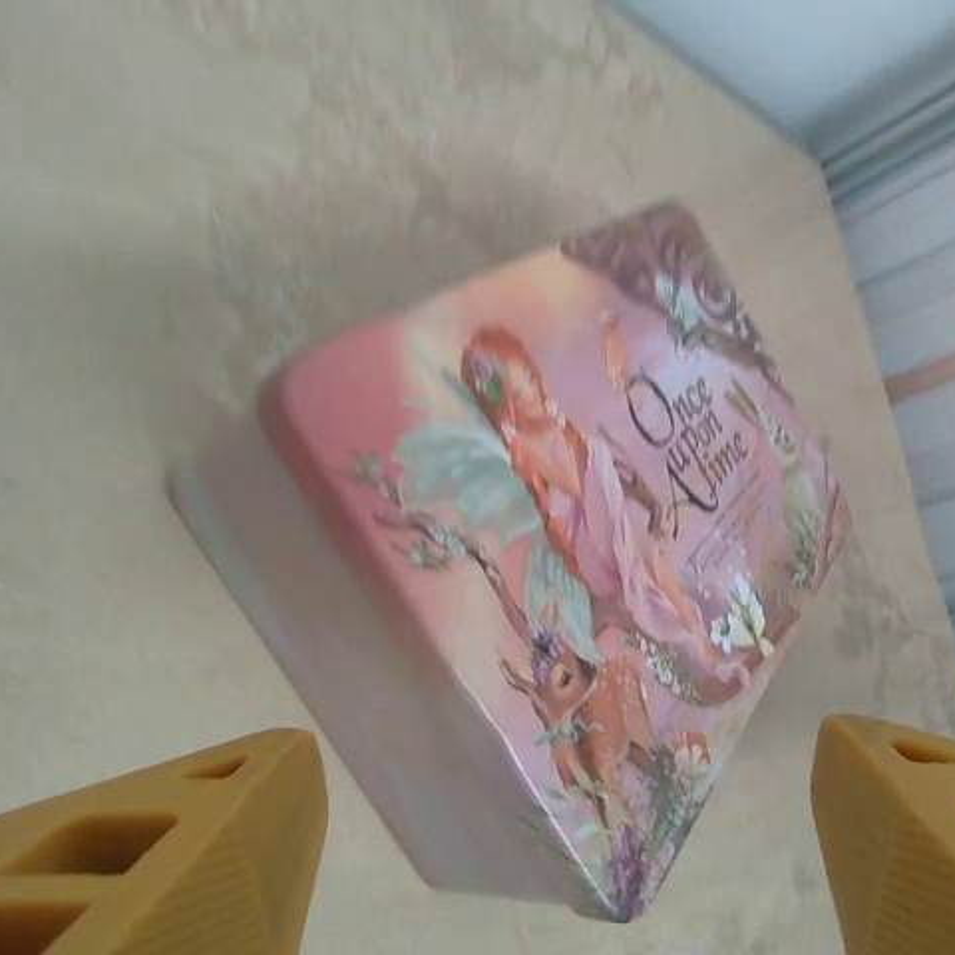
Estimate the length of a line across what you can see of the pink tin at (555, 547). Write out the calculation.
Real size ≈ 17.6 cm
Edge pixels: (401, 312), (711, 785)
Size in the image = √((711 - 401)² + (785 - 312)²) = 566 px
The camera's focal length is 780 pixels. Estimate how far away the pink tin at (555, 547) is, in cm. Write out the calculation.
Depth = focal length × real size / size in the image = 780 × 17.6 / 566 = 24.3 cm
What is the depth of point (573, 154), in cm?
46.5
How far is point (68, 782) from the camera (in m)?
0.202
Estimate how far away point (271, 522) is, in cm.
21.0
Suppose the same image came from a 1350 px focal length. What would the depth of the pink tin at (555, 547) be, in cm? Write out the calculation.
Depth = focal length × real size / size in the image = 1350 × 17.6 / 566 = 42.0 cm
